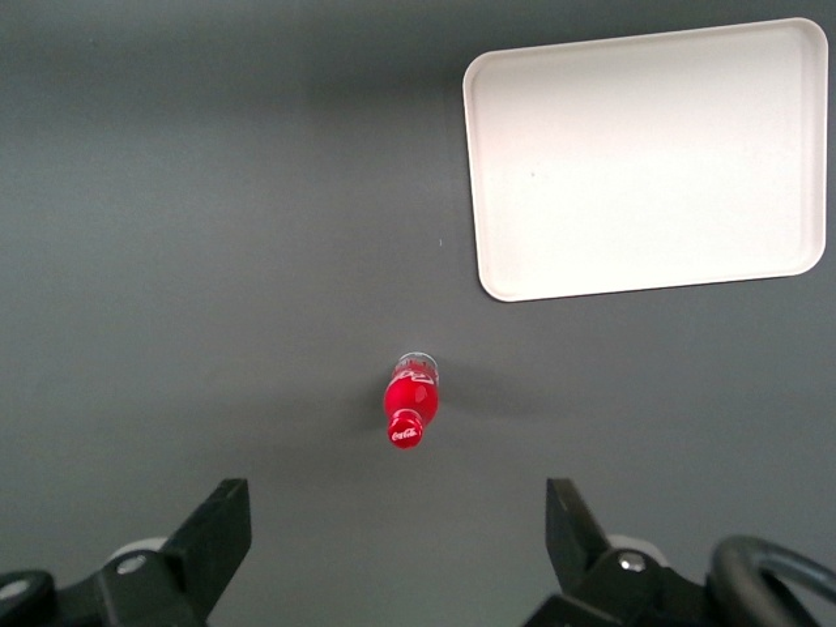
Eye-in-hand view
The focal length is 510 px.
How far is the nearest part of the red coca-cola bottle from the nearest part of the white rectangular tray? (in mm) 99
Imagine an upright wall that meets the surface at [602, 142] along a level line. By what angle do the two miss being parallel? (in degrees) 90
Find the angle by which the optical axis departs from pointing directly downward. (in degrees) 8
